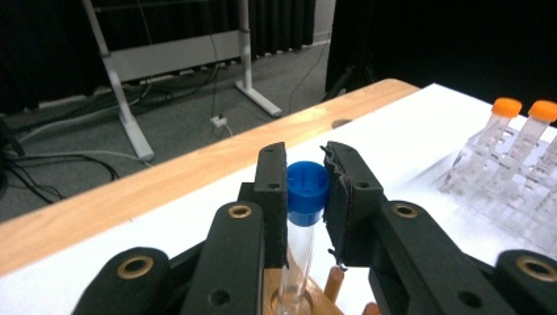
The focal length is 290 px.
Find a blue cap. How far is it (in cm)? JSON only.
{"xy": [308, 175], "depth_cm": 9.4}
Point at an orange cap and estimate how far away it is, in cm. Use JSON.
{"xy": [507, 106], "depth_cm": 26.1}
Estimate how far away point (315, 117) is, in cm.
51.0
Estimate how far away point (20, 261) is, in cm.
27.6
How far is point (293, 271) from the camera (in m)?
0.110
